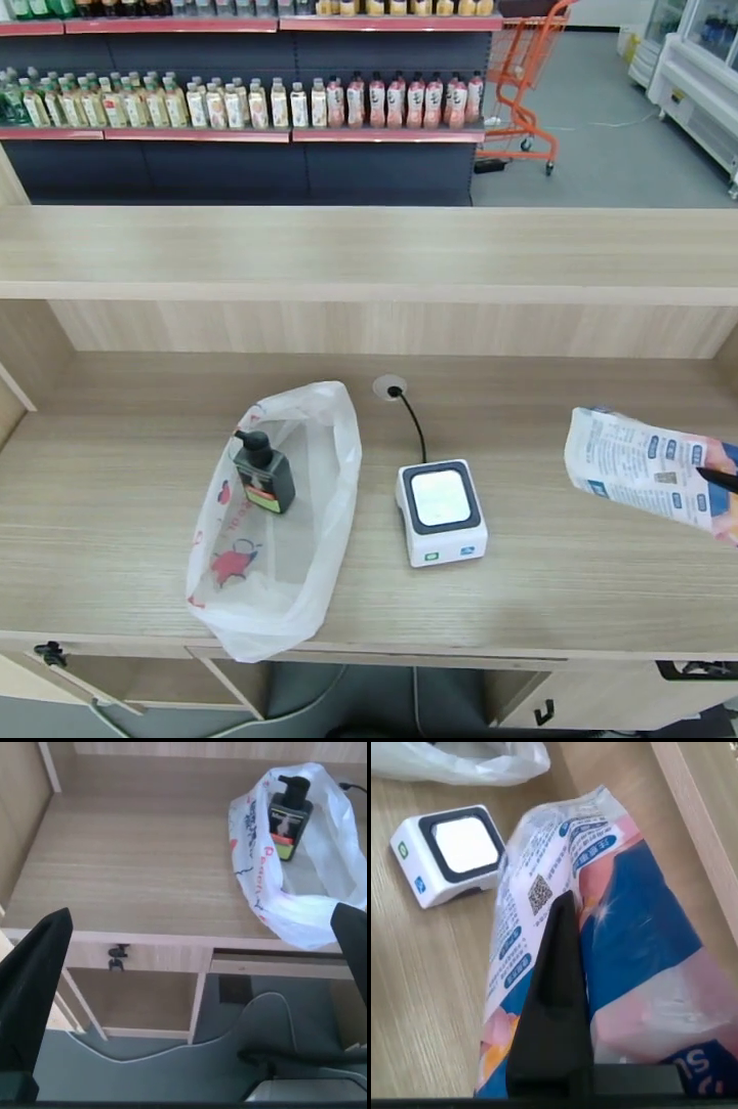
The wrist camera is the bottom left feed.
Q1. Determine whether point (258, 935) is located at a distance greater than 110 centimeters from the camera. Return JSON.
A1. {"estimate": false}

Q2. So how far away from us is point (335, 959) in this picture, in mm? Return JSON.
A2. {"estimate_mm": 568}

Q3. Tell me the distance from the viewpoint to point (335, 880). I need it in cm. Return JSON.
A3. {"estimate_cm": 52.1}

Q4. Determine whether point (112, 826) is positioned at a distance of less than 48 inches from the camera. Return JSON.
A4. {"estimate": true}

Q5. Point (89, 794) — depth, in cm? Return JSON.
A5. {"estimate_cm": 64.0}

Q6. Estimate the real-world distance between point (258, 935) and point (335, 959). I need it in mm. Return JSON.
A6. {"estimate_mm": 179}

